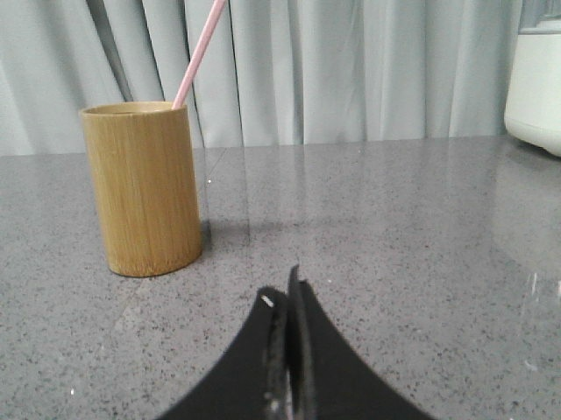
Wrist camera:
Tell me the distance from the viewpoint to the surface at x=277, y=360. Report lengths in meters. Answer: 0.079 meters
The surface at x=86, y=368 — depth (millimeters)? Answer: 255 millimeters
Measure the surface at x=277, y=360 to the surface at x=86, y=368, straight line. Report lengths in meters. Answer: 0.220 meters
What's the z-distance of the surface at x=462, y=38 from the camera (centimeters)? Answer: 69.7 centimeters
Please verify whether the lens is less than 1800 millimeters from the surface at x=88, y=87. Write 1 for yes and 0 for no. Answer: 1
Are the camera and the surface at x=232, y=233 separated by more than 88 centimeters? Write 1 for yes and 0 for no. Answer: 0
